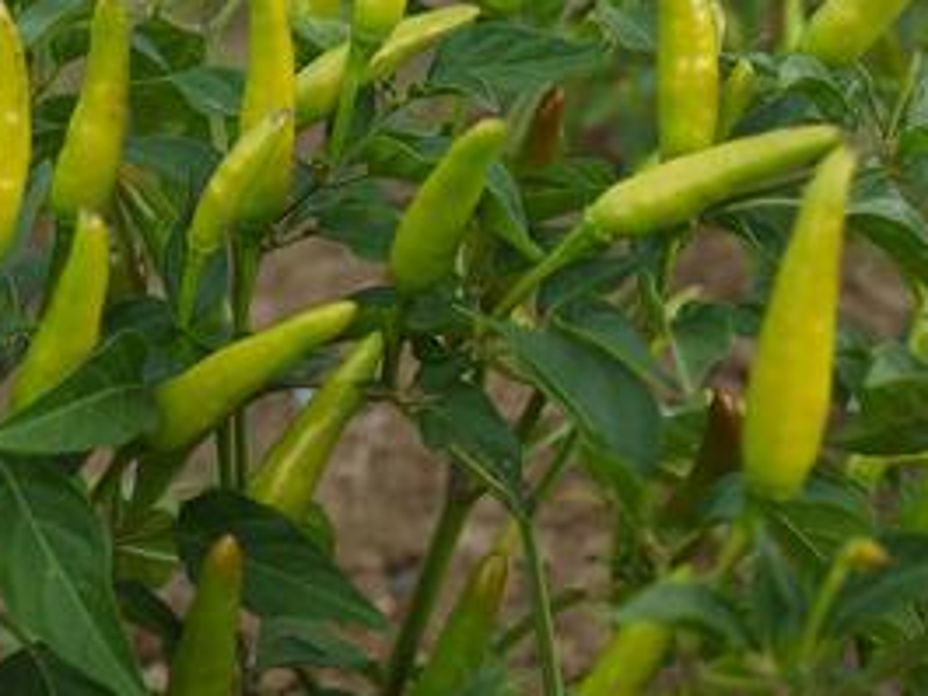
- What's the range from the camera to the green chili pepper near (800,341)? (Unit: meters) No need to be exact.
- 0.44 meters
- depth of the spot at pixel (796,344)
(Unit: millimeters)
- 439 millimeters
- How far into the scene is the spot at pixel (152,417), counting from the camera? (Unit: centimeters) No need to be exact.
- 48 centimeters
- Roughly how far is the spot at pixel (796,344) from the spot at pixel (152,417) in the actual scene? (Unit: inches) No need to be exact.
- 5 inches
